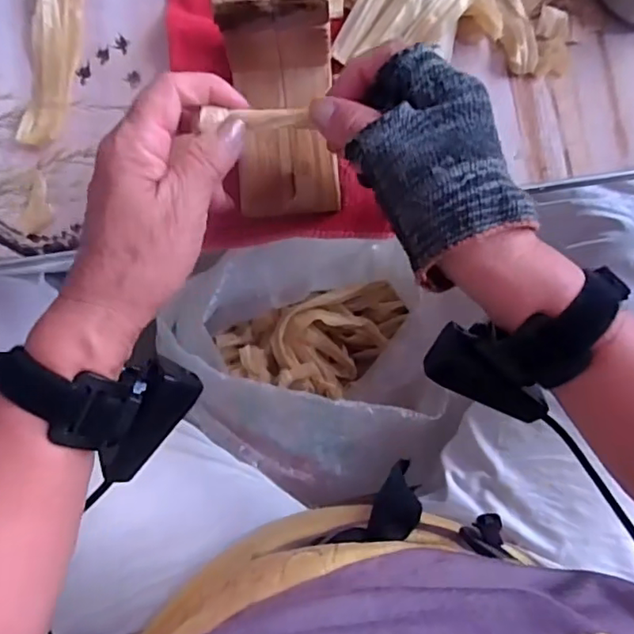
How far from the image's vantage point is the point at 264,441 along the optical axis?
1.894 feet

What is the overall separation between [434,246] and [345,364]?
0.45 metres

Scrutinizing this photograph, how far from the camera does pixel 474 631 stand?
219mm

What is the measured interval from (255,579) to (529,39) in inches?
14.10

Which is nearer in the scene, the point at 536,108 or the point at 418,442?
the point at 536,108

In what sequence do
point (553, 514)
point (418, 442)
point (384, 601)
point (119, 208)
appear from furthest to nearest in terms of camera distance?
1. point (418, 442)
2. point (553, 514)
3. point (119, 208)
4. point (384, 601)

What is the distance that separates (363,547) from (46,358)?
175 millimetres

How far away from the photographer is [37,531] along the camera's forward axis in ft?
0.87

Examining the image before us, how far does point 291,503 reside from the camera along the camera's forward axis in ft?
1.60

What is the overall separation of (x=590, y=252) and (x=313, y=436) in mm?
302

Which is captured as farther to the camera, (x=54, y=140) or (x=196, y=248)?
(x=54, y=140)

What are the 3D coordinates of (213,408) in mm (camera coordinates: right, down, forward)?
(-105, 94, 585)

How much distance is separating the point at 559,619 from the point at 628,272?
1.015 ft

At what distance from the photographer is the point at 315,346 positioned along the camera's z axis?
69.0cm

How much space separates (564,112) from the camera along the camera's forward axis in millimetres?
371

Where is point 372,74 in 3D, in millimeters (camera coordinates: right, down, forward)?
(28, -117, 287)

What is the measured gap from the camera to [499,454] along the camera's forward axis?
435mm

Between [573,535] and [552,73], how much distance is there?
316 mm

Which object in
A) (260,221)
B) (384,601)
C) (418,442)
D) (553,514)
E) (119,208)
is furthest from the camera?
(418,442)

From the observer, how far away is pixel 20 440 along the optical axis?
259mm

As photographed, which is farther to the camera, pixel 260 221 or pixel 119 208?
pixel 260 221

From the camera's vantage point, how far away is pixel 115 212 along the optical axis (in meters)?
0.27

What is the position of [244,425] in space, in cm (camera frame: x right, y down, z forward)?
(-7.2, 11.1, 57.9)
